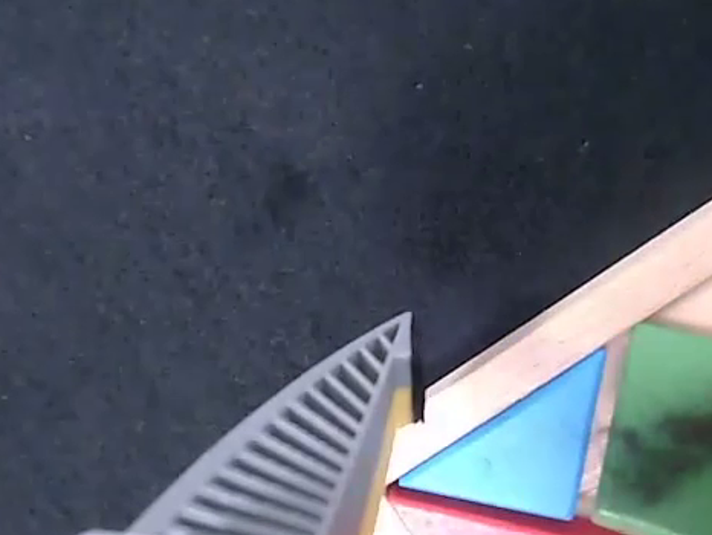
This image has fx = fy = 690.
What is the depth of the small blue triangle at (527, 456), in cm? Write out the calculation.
Real size ≈ 2.4 cm
Edges: (500, 414), (567, 518)
Size in the image = √((567 − 500)² + (518 − 414)²) = 124 px
Depth = focal length × real size / size in the image = 690 × 2.4 / 124 = 13.4 cm
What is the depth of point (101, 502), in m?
0.15
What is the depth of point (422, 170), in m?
0.13
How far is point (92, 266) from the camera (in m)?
0.14
